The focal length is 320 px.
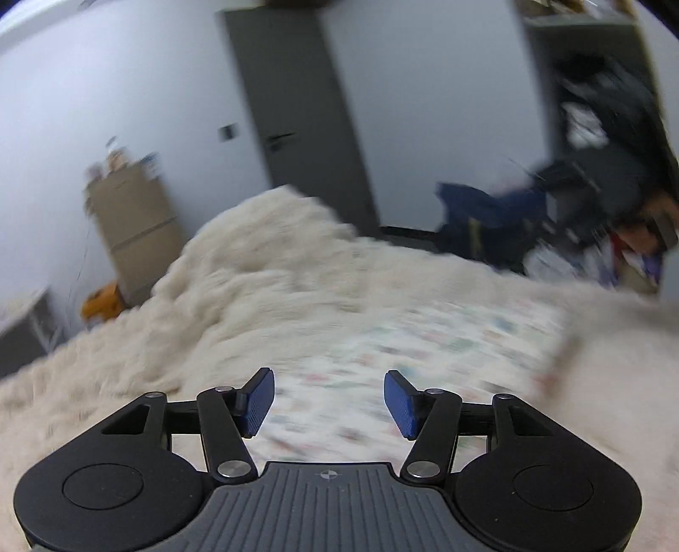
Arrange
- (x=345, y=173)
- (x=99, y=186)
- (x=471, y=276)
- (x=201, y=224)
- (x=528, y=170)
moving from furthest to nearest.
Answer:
1. (x=345, y=173)
2. (x=201, y=224)
3. (x=528, y=170)
4. (x=99, y=186)
5. (x=471, y=276)

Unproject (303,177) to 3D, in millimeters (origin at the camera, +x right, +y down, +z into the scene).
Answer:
(-186, -837, 2072)

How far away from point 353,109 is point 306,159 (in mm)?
567

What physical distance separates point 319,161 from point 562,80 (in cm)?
166.0

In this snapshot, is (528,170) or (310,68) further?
(310,68)

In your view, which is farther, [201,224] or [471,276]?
[201,224]

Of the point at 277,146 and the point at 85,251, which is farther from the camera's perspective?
the point at 277,146

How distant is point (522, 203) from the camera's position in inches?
44.16

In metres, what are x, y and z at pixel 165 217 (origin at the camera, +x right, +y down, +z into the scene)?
(-0.784, -0.391, 1.335)

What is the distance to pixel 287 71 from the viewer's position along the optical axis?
1.793 meters

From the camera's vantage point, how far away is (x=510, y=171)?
4.760 feet

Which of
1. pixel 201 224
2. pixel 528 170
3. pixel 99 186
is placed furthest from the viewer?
pixel 201 224

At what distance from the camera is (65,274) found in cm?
136.0

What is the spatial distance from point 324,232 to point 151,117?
5.245 feet

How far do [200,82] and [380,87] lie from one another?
1180 mm

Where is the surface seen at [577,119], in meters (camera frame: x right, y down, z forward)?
(0.886, -0.649, 0.744)

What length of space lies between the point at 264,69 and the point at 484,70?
139.5 cm

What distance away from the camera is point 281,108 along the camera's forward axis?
1857 mm

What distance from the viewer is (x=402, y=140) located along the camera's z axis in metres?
1.932

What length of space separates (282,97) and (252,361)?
206.9 cm

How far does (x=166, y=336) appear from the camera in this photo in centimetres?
61.9

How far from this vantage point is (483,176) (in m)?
1.610

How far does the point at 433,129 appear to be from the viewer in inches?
66.91
